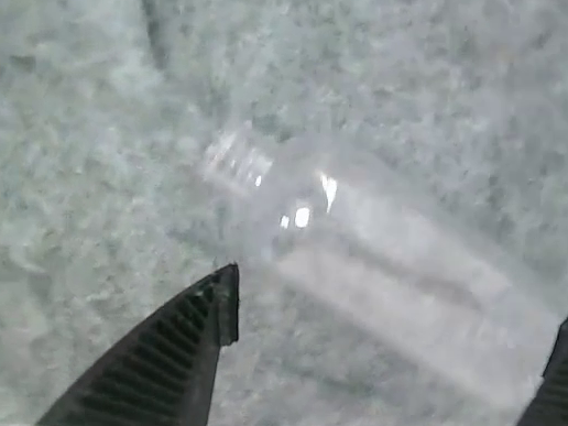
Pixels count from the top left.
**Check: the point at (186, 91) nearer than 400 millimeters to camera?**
Yes

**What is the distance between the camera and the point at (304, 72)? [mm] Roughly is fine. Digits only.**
149

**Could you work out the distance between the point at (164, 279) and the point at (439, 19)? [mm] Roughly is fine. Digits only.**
123

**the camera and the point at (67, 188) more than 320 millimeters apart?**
No

